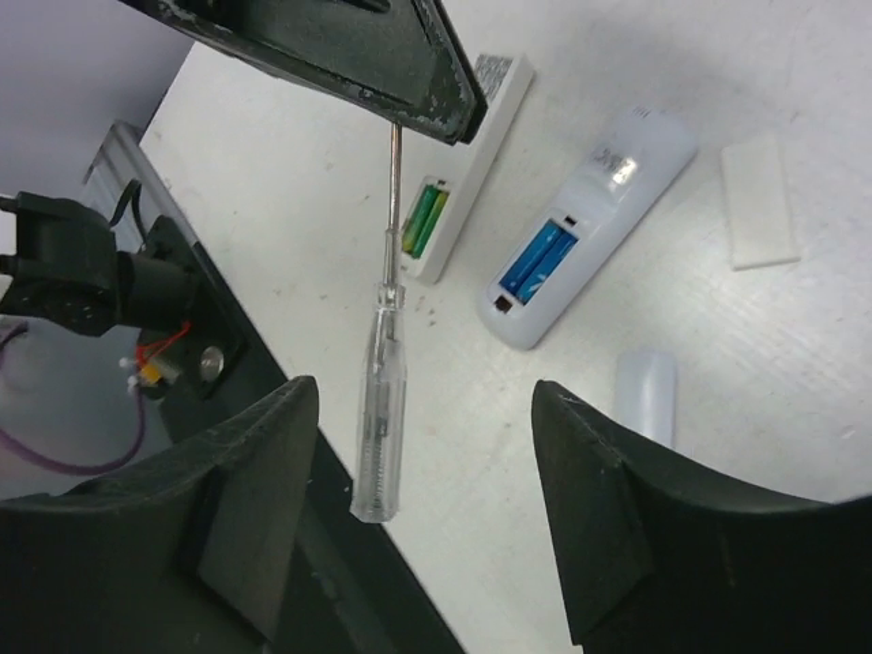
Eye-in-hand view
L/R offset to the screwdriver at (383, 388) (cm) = left: 1.1
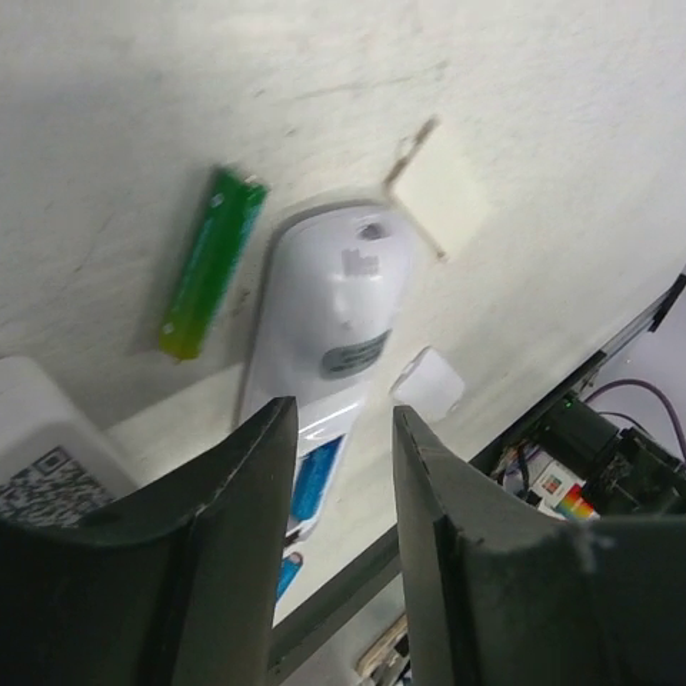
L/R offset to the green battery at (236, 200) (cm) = left: 2.0
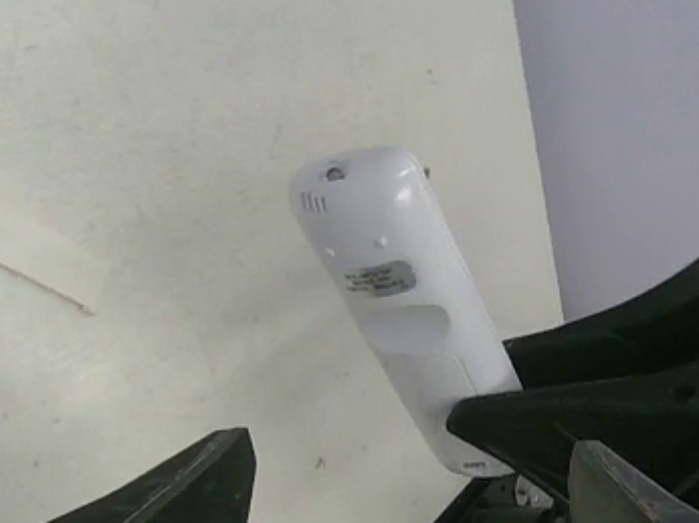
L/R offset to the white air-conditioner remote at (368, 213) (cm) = left: 1.6
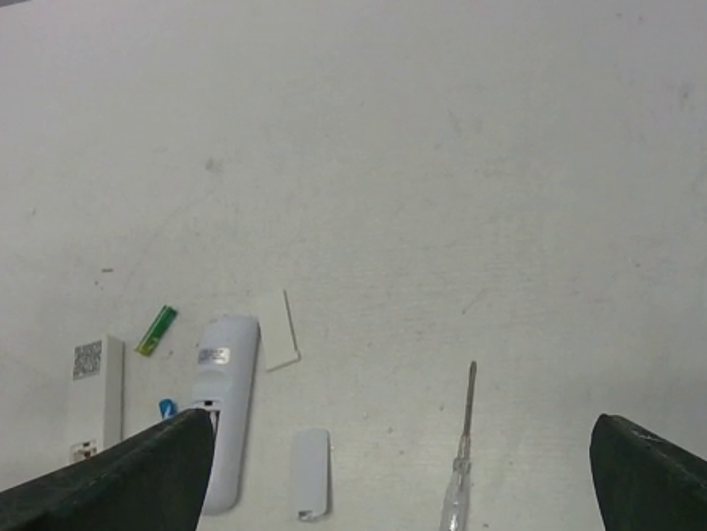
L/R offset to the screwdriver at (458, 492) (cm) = right: 3.2
